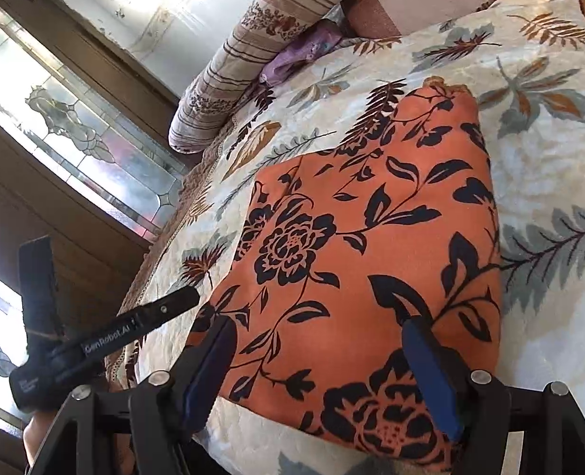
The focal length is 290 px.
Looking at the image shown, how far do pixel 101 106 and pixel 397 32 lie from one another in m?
1.02

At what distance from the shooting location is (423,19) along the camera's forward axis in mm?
405

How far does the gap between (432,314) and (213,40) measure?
1.15m

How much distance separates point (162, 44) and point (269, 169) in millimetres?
1080

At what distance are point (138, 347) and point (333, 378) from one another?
45.2 cm

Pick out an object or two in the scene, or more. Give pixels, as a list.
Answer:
- glass-panelled door (65, 130)

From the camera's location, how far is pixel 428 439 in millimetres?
89

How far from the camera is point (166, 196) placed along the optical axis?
104.8cm

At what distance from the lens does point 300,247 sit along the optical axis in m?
0.21

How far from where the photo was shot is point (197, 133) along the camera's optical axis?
0.76 m

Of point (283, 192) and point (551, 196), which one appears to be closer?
point (551, 196)

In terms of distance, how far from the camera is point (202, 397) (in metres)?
0.08

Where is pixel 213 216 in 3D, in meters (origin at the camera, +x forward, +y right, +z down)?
(0.495, -0.138, -0.037)

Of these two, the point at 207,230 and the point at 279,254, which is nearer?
the point at 279,254

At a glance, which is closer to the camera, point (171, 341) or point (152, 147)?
point (171, 341)

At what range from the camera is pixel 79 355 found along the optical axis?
12.5cm

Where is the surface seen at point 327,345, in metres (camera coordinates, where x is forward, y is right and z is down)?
(0.147, 0.018, 0.058)

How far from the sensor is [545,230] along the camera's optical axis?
13.5 cm
